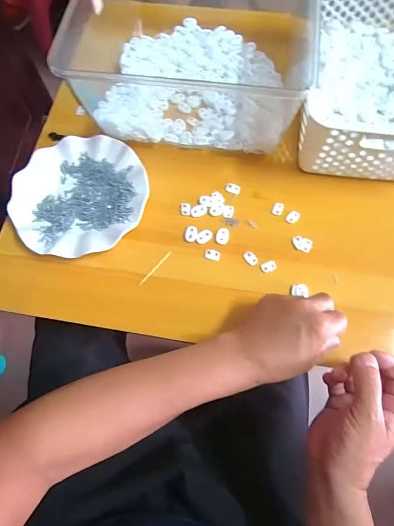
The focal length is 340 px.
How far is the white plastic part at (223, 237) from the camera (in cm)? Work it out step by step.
Endpoints: (222, 227), (222, 245)
Actual span ≈ 2.3 cm
Apparent span = 245 - 227 = 18 px
Distance = focal length × actual span / apparent span = 340 × 2.3 / 18 = 43.4 cm
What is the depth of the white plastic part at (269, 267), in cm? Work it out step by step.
Endpoints: (260, 266), (277, 266)
Actual span ≈ 2.2 cm
Apparent span = 277 - 260 = 17 px
Distance = focal length × actual span / apparent span = 340 × 2.2 / 17 = 44.0 cm
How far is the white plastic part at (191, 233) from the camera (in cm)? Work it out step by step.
Endpoints: (191, 225), (191, 242)
Actual span ≈ 2.3 cm
Apparent span = 242 - 225 = 17 px
Distance = focal length × actual span / apparent span = 340 × 2.3 / 17 = 46.0 cm
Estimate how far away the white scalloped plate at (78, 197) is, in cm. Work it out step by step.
Endpoints: (10, 196), (148, 196)
Actual span ≈ 19.0 cm
Apparent span = 148 - 10 = 138 px
Distance = focal length × actual span / apparent span = 340 × 19.0 / 138 = 46.8 cm
